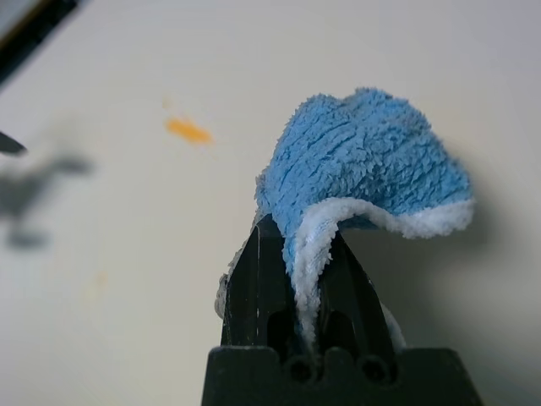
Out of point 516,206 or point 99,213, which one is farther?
point 99,213

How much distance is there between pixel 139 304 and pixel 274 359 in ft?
0.623

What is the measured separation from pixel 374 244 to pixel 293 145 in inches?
3.64

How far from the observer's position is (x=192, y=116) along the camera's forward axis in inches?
12.28

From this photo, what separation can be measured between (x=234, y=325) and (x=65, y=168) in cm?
39.4

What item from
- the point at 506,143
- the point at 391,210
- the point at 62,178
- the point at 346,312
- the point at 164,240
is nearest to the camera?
the point at 346,312

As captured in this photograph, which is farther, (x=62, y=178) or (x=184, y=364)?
(x=62, y=178)

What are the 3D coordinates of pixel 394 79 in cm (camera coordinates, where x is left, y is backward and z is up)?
(-8.2, -21.1, 7.8)

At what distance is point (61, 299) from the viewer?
0.273m

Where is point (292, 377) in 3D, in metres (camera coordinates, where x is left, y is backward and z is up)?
(-0.005, -0.061, -0.032)

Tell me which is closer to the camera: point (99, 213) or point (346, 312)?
point (346, 312)

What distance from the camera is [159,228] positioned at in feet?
0.836

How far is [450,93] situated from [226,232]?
157mm

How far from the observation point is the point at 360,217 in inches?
3.91

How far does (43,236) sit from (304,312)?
0.349 metres

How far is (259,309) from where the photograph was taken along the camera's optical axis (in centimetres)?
7.5

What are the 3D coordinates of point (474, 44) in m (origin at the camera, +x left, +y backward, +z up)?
(-0.123, -0.194, 0.093)

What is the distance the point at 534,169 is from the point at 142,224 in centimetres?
25.3

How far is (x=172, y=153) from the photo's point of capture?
0.296 meters

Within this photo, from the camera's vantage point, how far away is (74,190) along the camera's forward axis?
35.5 cm

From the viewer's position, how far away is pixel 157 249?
245 millimetres

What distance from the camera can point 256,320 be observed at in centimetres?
7.3

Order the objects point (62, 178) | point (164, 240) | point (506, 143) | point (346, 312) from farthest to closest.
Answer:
point (62, 178) > point (164, 240) > point (506, 143) > point (346, 312)
